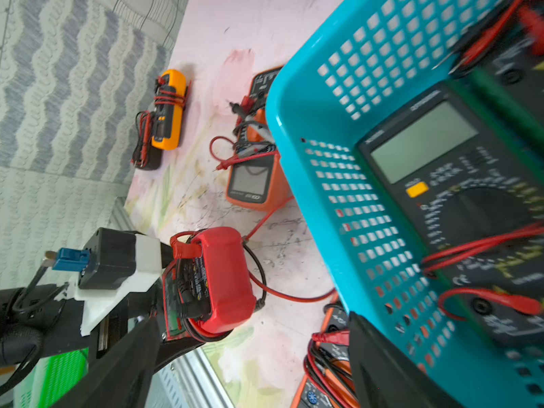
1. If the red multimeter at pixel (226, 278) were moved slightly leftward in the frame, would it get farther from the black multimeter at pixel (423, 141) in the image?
yes
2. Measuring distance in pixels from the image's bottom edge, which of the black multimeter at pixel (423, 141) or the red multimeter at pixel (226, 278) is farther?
the black multimeter
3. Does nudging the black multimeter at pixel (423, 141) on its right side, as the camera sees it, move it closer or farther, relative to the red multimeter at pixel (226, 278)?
closer
